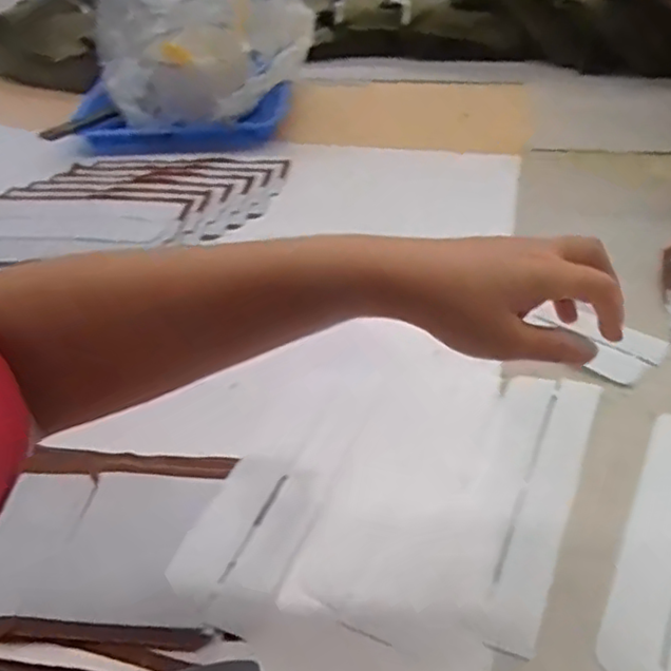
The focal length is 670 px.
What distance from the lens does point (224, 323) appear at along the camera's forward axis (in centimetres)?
31.6

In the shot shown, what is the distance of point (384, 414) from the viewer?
20.58 inches

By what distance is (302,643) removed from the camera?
1.302 feet

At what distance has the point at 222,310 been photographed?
0.313 meters

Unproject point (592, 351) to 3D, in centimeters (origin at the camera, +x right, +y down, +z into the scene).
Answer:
(13.4, 0.9, 33.9)

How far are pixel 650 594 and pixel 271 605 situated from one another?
0.231m

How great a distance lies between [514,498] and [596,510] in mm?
56

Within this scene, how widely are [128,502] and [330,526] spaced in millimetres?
143

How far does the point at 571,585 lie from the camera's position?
0.402 meters

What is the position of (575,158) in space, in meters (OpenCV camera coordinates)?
(0.296, -0.218, 0.803)

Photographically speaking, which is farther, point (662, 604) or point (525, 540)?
point (525, 540)

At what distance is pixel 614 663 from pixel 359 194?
583 millimetres

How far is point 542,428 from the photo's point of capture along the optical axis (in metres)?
0.497

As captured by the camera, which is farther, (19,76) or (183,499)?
(19,76)

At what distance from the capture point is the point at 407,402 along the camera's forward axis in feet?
1.716

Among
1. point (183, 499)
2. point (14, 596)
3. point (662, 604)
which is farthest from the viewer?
point (183, 499)

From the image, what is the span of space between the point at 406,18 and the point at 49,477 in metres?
0.863

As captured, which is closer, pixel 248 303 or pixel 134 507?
pixel 248 303

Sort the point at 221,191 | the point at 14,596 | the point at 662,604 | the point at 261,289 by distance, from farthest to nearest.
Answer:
the point at 221,191, the point at 14,596, the point at 662,604, the point at 261,289

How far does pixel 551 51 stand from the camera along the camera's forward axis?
3.272 feet

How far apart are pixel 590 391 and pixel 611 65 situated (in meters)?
0.672

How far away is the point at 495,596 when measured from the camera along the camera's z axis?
40.5 cm

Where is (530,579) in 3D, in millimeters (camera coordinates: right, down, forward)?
(122, 153, 409)
